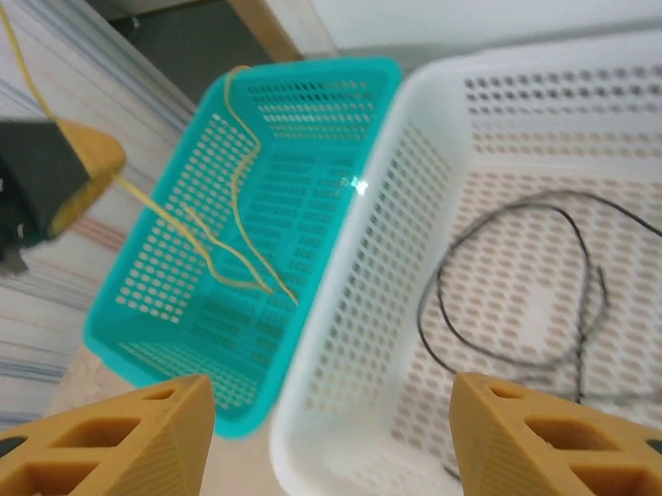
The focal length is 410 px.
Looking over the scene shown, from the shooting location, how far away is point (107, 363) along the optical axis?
1.259 ft

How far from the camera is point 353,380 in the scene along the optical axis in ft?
1.039

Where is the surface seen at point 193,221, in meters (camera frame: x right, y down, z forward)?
(-0.164, -0.029, 0.495)

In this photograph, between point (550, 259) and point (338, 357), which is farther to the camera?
point (550, 259)

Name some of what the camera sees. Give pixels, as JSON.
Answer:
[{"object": "black cable", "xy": [445, 300]}, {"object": "yellow cable", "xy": [235, 189]}]

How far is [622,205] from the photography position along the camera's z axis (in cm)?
32.2

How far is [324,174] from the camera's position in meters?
0.492

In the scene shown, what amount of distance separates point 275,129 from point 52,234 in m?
0.356

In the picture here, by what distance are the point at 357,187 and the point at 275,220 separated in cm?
19.4

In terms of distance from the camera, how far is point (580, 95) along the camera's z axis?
30.4 centimetres

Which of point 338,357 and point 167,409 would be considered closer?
point 167,409

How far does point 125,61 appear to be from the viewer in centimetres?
61.0

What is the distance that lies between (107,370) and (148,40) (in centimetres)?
324.9

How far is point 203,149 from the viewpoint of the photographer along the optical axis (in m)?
0.495

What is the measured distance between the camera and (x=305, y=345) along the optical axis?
290mm

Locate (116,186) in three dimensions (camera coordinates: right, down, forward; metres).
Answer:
(-0.345, -0.096, 0.659)

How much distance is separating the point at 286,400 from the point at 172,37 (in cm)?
324.4

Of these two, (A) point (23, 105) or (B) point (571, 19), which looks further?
(A) point (23, 105)
